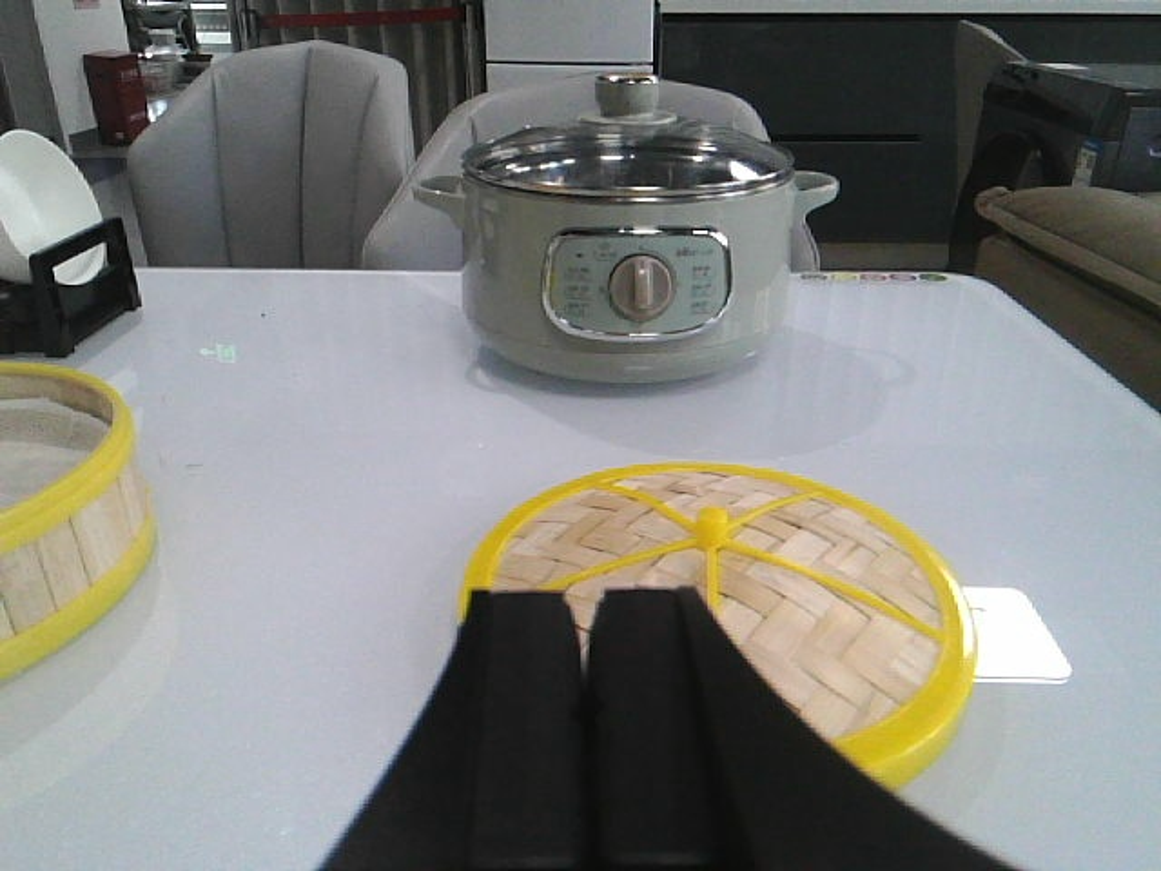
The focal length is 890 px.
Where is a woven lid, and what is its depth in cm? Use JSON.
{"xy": [831, 597], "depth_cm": 36.1}
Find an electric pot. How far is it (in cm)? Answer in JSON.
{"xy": [626, 231], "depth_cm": 54.9}
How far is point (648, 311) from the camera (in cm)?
56.0
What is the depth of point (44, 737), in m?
0.339
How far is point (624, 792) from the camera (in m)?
0.081
